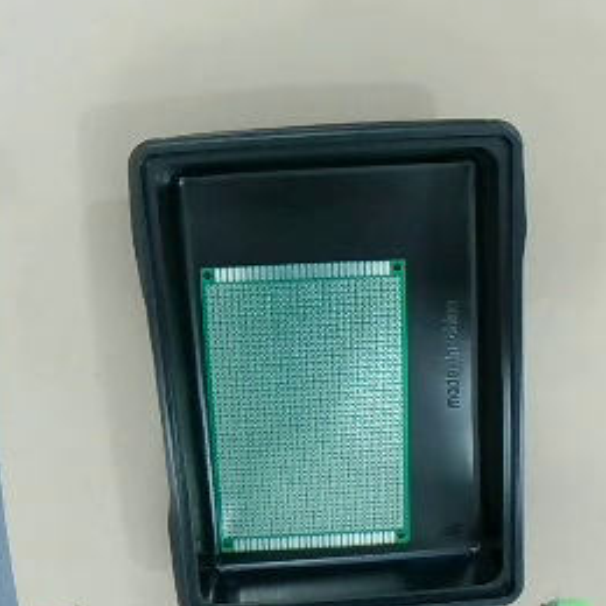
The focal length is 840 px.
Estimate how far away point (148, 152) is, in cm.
27.8
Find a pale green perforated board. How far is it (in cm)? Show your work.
Location: (306, 341)
Edge pixels: (302, 265), (312, 545)
Span in pixels = √((312 - 302)² + (545 - 265)²) = 280 px
Actual span ≈ 11.6 cm
Depth = focal length × actual span / span in pixels = 840 × 11.6 / 280 = 34.8 cm
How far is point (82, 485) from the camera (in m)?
0.338
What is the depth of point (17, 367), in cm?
32.6
